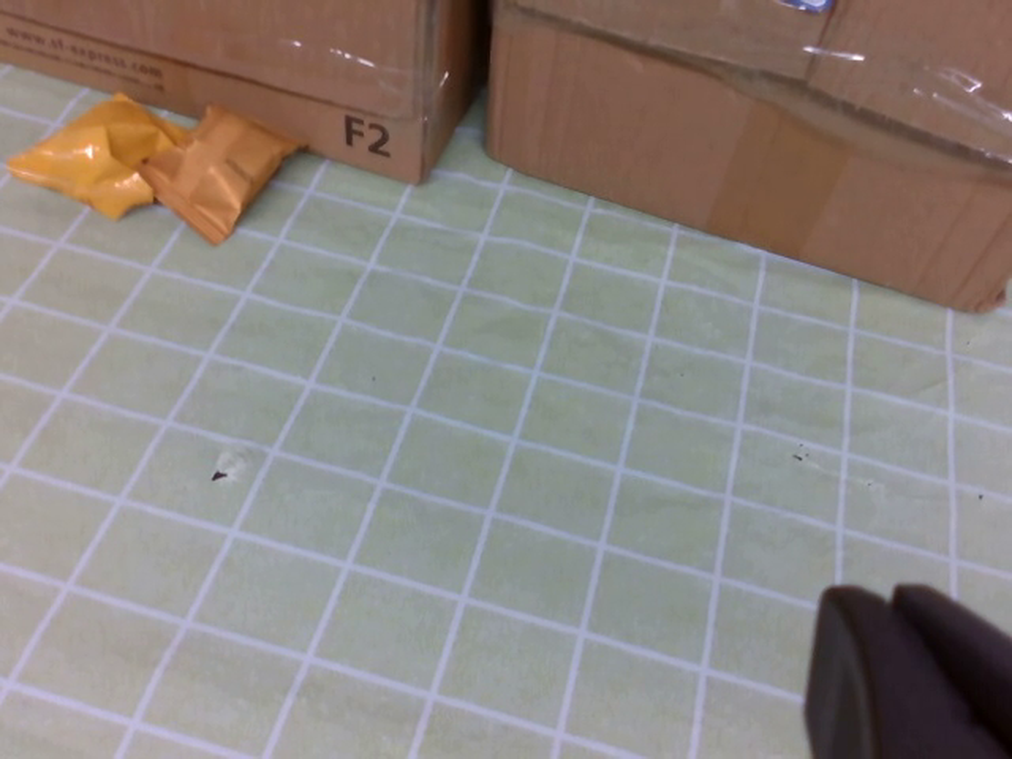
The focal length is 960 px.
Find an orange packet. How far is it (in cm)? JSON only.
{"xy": [214, 166], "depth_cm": 48.6}
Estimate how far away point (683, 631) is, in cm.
38.4
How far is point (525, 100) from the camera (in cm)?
50.3
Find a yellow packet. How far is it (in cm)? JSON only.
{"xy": [87, 151], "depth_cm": 48.5}
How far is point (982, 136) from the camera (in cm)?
42.0
